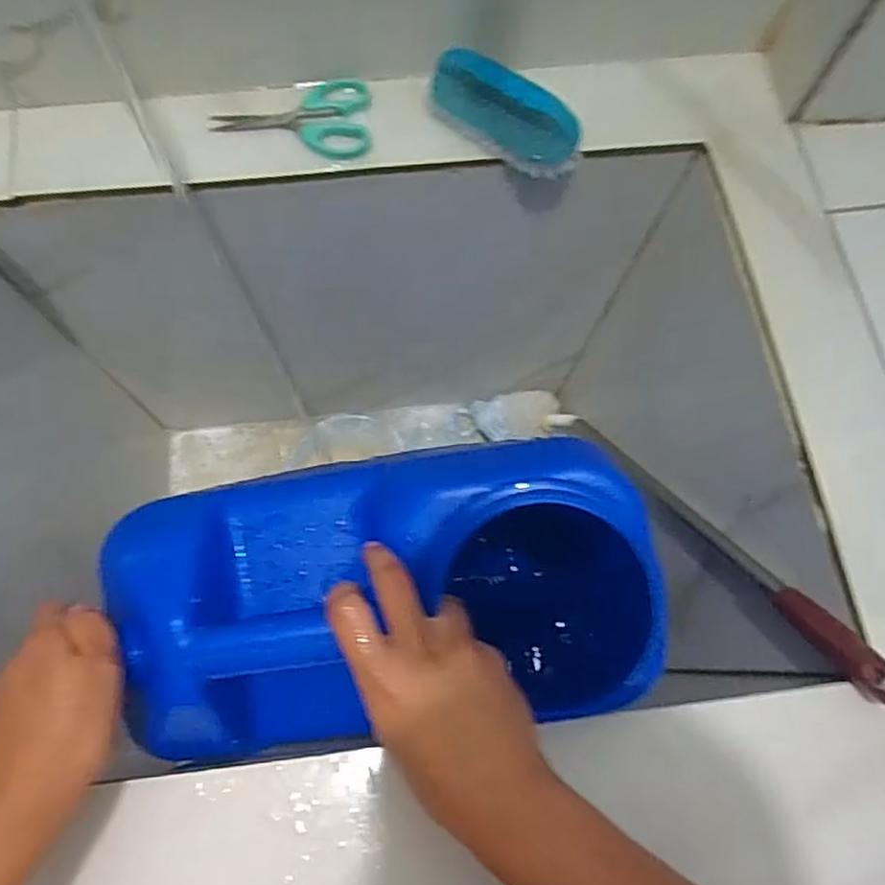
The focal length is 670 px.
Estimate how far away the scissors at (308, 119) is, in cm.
51.1
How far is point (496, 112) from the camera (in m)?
0.48
